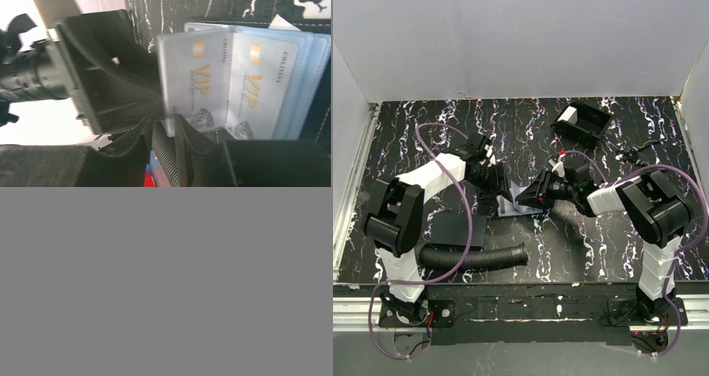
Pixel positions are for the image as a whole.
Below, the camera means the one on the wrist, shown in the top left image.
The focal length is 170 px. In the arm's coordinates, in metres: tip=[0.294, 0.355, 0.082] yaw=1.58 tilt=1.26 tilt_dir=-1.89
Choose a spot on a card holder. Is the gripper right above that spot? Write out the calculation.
Card holder: at (322, 105)
Going straight down, the gripper lands at: (192, 110)
Offset right in the picture ≈ 0.070 m
Offset up in the picture ≈ 0.043 m
Picture right, in the arm's axes = (cos(yaw), sin(yaw)) = (cos(1.58), sin(1.58)) = (-0.009, 1.000)
Picture up, in the arm's axes = (-sin(yaw), cos(yaw)) = (-1.000, -0.009)
Move = offset right × picture right + offset up × picture up = 0.070 × (-0.009, 1.000) + 0.043 × (-1.000, -0.009) = (-0.044, 0.070) m
Target = tip + move = (0.294, 0.355) + (-0.044, 0.070) = (0.250, 0.425) m
Length of the move = √((-0.044)² + 0.070²) = 0.083 m
Lined up (within 0.02 m)? 0.083 ≥ 0.02, so no
